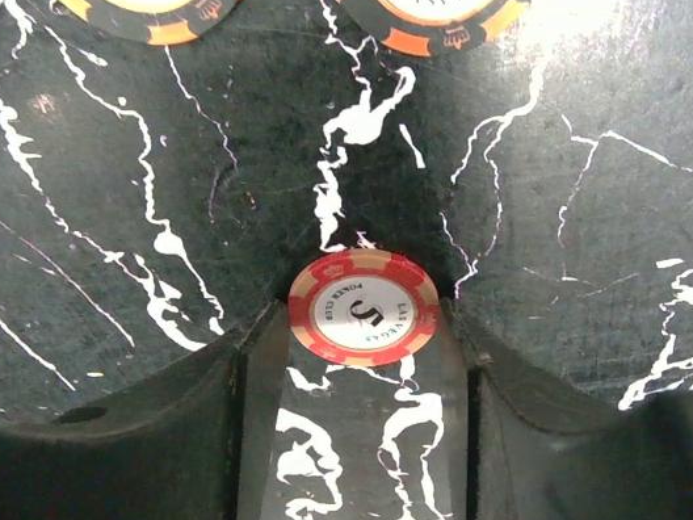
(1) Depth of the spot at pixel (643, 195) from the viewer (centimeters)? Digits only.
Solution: 12.7
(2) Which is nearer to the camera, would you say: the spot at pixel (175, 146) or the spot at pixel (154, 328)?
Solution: spot at pixel (175, 146)
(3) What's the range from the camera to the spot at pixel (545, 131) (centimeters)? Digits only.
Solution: 11.8
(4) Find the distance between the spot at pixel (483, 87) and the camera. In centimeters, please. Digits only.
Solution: 11.3
